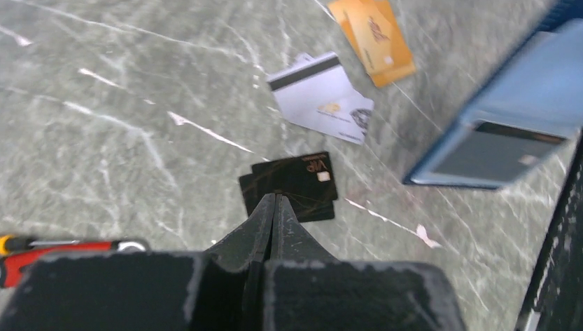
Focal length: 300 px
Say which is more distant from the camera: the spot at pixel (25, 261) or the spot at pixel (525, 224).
The spot at pixel (525, 224) is more distant.
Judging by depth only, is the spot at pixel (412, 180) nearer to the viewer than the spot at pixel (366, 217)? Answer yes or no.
Yes.
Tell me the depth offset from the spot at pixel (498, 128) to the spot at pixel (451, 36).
It's 0.163 m farther away.
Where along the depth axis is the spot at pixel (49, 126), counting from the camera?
Around 0.319 m.
